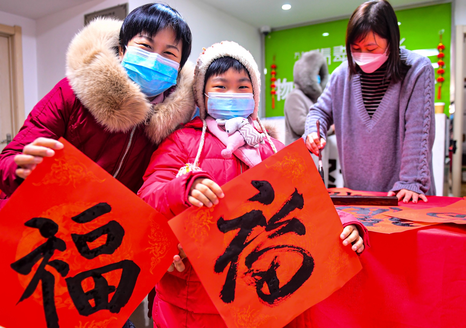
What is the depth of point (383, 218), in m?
0.906
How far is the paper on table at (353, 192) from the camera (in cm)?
130.2
